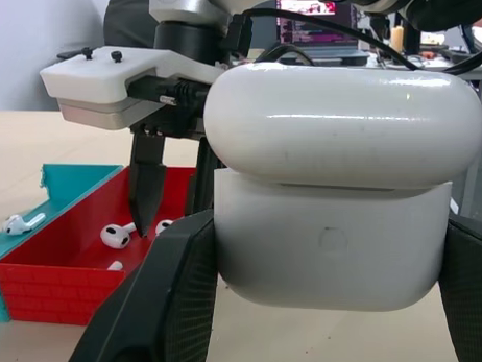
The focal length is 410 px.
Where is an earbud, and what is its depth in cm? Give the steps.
Location: (115, 236)
Opposite edges: (100, 237), (129, 236)
Apparent span = sqrt((129 - 100)^2 + (237 - 236)^2) = 29 px
True span: about 2.1 cm
Depth = focal length * true span / apparent span = 410 * 2.1 / 29 = 29.7 cm
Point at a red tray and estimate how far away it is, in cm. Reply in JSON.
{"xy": [54, 280], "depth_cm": 22.3}
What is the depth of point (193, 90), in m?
0.197
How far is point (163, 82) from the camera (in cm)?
18.6
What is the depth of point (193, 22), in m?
0.250
